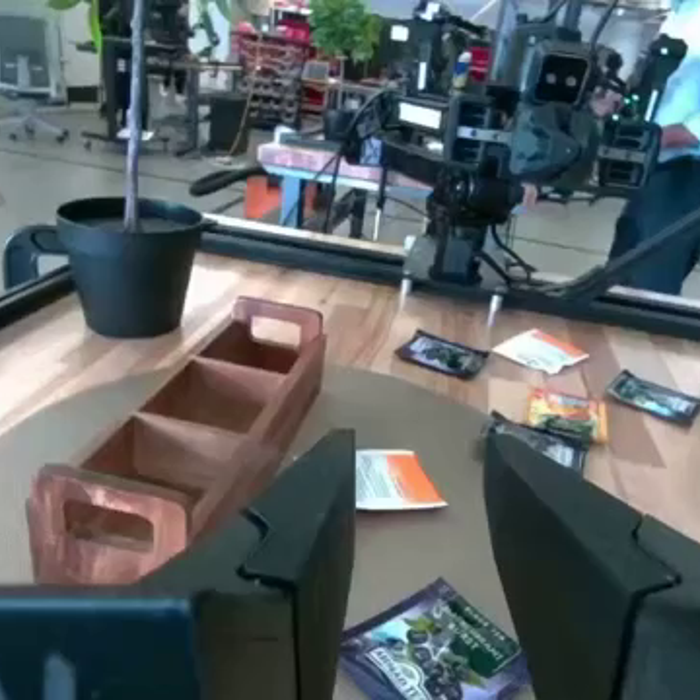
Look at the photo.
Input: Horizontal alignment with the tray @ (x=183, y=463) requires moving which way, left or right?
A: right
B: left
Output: B: left
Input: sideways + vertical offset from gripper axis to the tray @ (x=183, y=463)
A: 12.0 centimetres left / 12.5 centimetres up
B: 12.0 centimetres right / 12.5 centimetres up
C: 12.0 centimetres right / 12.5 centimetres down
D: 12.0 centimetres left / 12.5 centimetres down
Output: D: 12.0 centimetres left / 12.5 centimetres down
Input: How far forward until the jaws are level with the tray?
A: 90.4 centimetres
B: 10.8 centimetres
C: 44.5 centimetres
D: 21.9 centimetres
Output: D: 21.9 centimetres
